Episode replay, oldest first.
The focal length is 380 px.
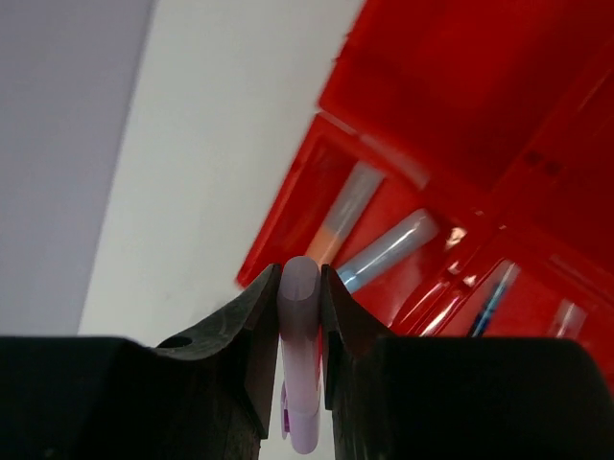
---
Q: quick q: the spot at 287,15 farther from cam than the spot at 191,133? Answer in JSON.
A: {"answer": false}
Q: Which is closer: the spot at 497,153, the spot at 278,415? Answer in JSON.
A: {"answer": "spot at 278,415"}
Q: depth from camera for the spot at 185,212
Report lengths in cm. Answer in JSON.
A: {"answer_cm": 42.4}
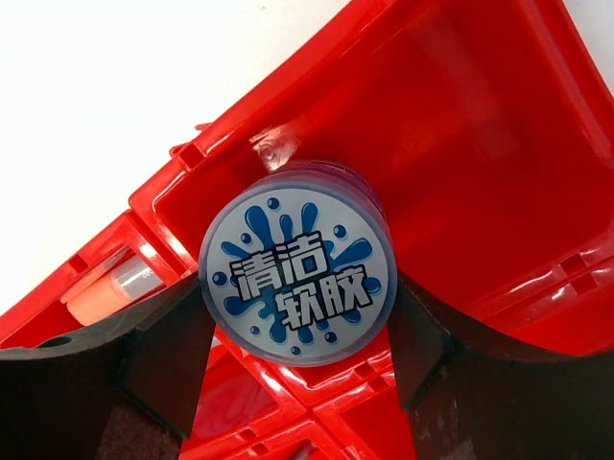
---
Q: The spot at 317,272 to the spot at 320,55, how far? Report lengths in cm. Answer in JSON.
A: {"answer_cm": 7.1}
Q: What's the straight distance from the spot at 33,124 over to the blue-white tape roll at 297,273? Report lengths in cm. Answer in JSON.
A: {"answer_cm": 20.3}
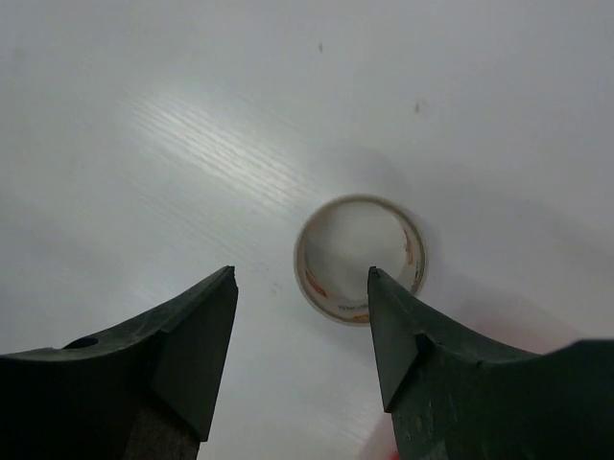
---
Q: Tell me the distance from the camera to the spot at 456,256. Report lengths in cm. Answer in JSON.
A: {"answer_cm": 28.1}
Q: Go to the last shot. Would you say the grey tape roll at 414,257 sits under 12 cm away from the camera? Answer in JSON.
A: {"answer": false}
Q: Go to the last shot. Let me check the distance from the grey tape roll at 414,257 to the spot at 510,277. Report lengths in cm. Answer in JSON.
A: {"answer_cm": 7.5}
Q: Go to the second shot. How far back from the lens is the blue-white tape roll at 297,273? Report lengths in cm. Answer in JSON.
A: {"answer_cm": 12.0}
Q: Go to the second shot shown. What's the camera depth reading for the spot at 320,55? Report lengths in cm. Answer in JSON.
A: {"answer_cm": 12.2}
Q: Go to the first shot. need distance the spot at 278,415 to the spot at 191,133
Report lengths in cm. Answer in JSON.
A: {"answer_cm": 37.0}
